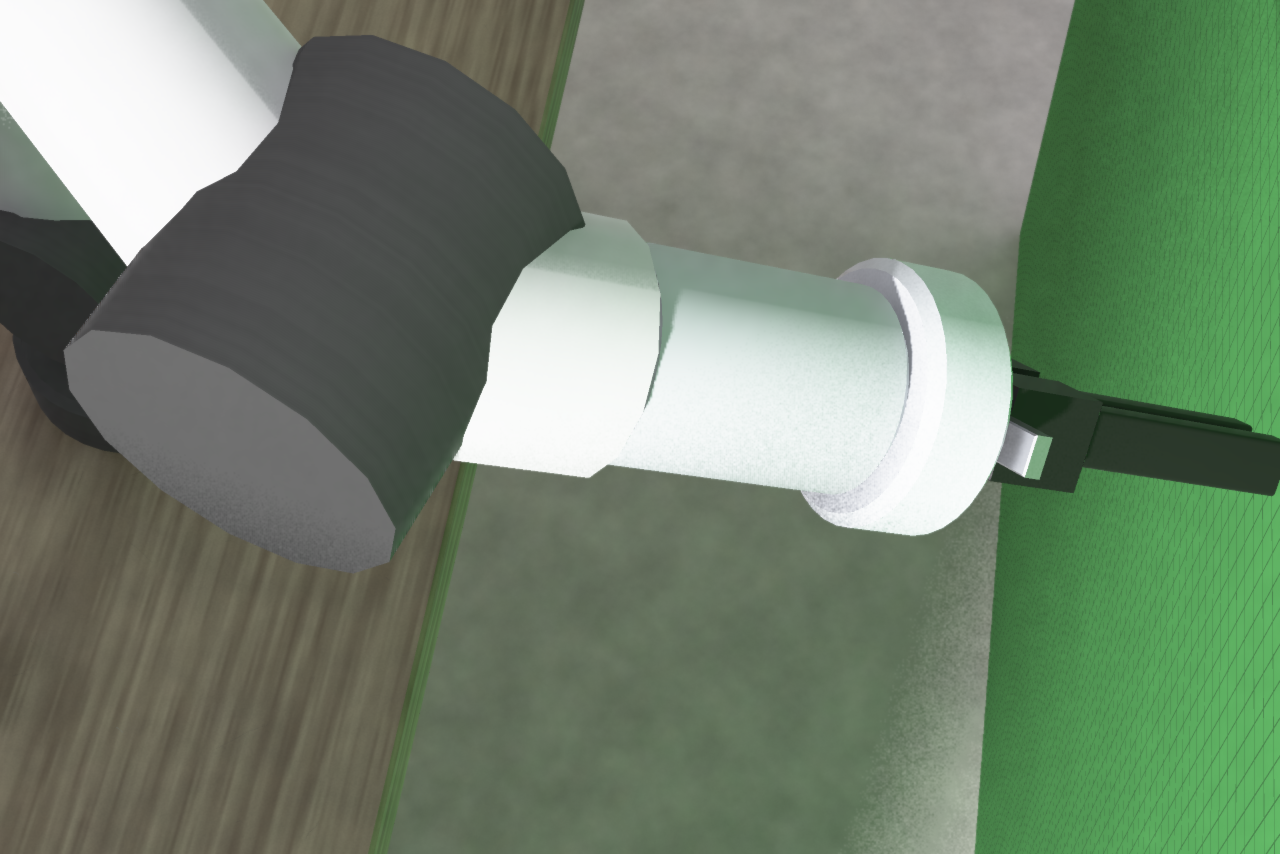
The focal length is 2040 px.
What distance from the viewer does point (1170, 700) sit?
92.4 centimetres

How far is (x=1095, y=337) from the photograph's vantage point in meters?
1.37

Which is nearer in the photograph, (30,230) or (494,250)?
(494,250)

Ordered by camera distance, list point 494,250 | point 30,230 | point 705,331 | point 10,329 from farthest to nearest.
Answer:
point 10,329, point 30,230, point 705,331, point 494,250

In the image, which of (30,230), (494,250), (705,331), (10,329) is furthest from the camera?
(10,329)

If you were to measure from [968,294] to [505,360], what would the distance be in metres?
0.14

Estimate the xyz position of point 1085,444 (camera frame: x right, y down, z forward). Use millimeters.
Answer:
(123, 5, 562)

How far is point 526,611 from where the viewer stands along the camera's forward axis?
1.89m

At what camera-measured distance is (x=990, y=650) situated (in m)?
1.85

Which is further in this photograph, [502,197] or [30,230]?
[30,230]

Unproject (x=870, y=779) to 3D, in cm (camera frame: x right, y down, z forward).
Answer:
(20.3, 31.1, 180.1)

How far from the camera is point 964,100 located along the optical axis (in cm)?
221.5

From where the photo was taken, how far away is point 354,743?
83.3cm

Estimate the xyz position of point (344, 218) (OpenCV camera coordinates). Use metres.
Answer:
(-0.064, -0.045, 0.441)

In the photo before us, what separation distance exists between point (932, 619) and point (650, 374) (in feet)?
4.71

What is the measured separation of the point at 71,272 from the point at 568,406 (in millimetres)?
385

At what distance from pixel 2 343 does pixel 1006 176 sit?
1.41 meters

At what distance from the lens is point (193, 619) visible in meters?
0.86

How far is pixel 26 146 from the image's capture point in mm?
775

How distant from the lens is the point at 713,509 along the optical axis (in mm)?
1949

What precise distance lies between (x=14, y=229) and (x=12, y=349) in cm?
14.8

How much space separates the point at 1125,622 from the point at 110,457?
1.744 ft
